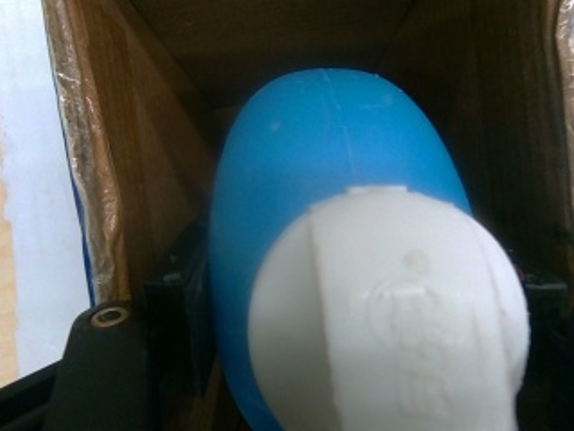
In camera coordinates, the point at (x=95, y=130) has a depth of 0.078 metres.
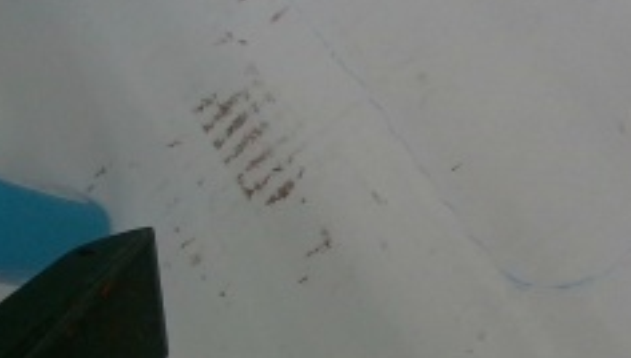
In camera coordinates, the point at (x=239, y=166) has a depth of 0.300 metres.
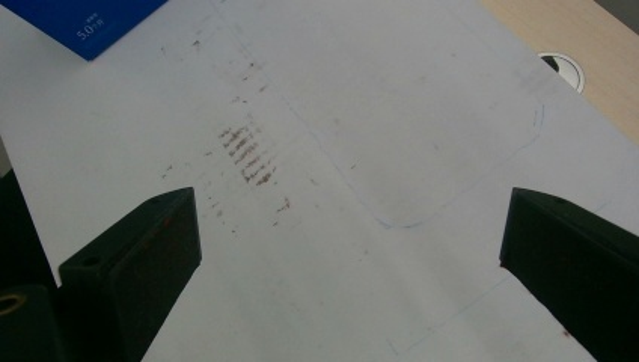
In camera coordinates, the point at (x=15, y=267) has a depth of 0.354 metres.
